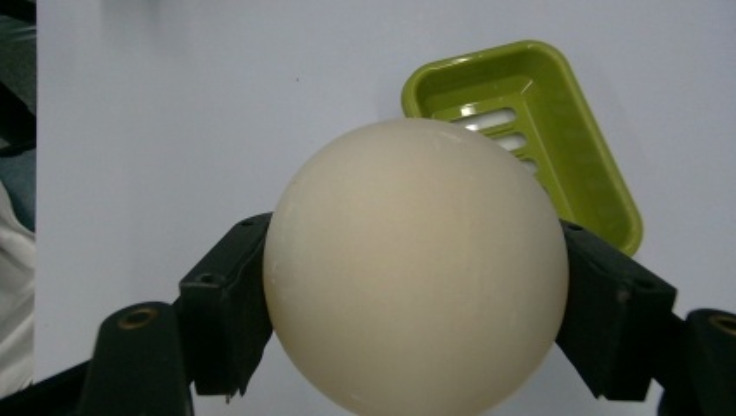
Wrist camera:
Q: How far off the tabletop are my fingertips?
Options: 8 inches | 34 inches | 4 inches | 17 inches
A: 4 inches
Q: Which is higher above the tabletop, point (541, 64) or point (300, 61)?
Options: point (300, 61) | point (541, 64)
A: point (541, 64)
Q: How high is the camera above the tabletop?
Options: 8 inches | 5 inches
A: 8 inches
